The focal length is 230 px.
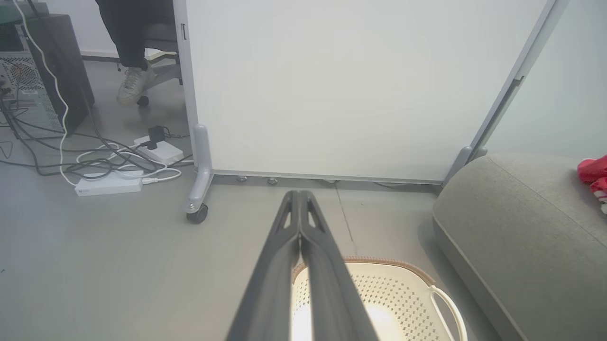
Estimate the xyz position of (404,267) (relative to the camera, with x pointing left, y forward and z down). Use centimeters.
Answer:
(-21.2, 48.5, 18.5)

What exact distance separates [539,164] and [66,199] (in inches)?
52.33

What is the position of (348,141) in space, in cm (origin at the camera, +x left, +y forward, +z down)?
(-15.3, 79.8, -13.3)

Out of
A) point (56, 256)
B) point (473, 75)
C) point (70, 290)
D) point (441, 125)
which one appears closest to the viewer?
point (70, 290)

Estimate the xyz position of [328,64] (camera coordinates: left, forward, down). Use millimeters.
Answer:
(-69, 642, -323)

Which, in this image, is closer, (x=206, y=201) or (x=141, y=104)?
(x=206, y=201)

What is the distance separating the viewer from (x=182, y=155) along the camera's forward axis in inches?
38.96

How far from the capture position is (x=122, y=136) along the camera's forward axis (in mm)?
1080

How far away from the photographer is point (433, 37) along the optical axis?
62.8 centimetres

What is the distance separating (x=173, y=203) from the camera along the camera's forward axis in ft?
2.51

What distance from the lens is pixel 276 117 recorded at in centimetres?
71.9

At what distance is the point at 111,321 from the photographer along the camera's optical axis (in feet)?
1.51

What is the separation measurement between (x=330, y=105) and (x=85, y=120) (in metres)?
1.32

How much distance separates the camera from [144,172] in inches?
33.86

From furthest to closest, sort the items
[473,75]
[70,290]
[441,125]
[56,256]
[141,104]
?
[141,104] > [441,125] > [473,75] > [56,256] > [70,290]

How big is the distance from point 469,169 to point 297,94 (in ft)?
1.69

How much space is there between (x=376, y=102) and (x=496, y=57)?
15.10 inches

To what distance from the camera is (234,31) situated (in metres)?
0.57

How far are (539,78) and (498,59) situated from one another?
0.652 ft

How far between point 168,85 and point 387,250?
1.95 metres

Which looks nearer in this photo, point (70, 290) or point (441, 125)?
point (70, 290)

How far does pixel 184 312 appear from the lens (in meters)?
0.50

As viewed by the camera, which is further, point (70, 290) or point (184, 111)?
point (184, 111)
